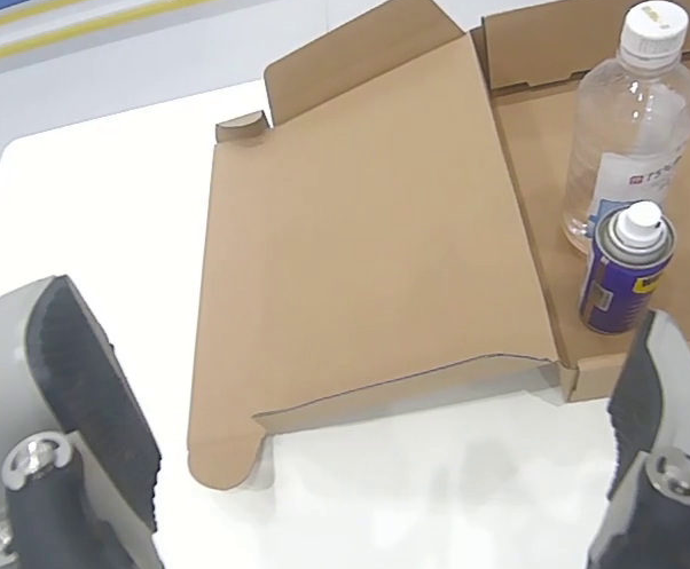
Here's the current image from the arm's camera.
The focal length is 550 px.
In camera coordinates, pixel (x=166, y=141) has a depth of 23 in.
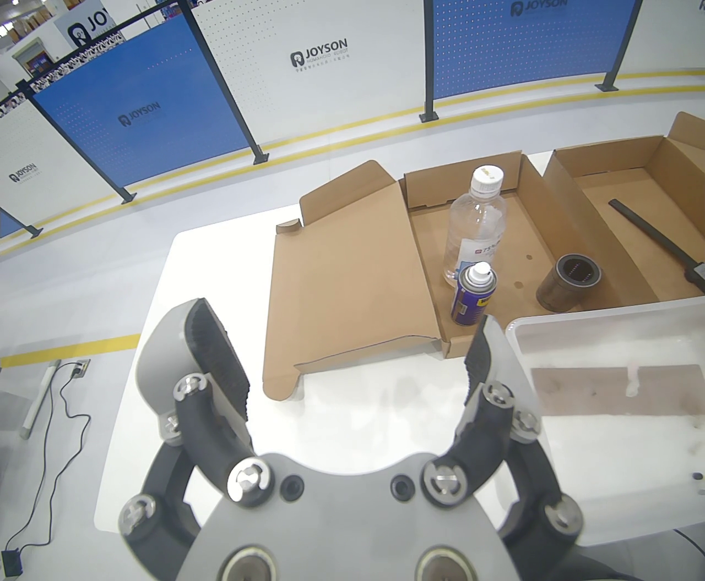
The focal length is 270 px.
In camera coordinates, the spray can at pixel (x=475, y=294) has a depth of 12 in.
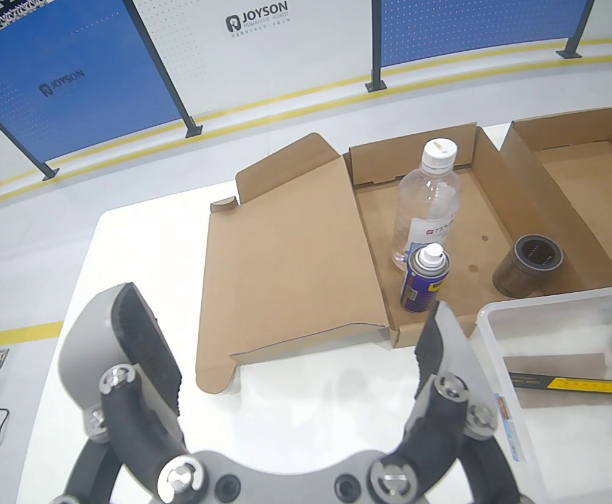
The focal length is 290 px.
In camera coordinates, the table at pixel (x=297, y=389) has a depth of 14 in.
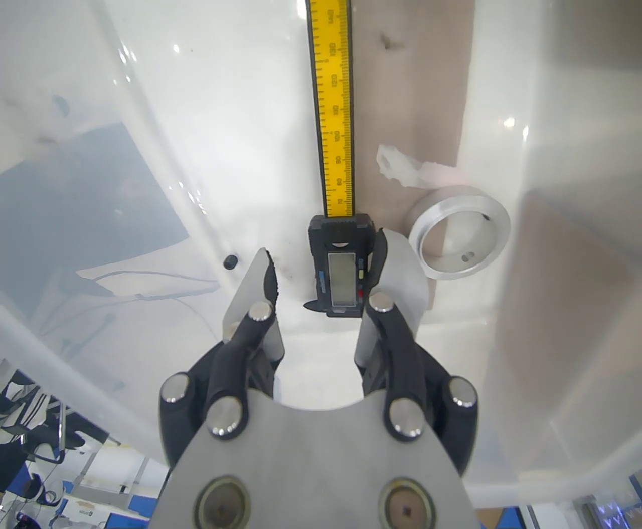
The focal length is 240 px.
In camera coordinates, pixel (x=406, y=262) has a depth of 4 in.
